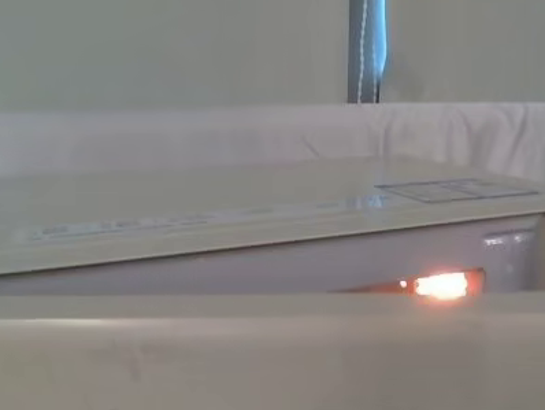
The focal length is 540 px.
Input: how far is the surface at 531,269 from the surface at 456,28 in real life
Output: 73 cm
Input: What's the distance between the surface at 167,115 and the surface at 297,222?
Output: 32 cm
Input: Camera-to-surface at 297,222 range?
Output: 27 cm
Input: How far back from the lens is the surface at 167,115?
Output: 56 cm
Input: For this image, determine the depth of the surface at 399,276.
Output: 26 cm
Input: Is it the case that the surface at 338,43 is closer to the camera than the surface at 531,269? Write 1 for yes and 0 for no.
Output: 0
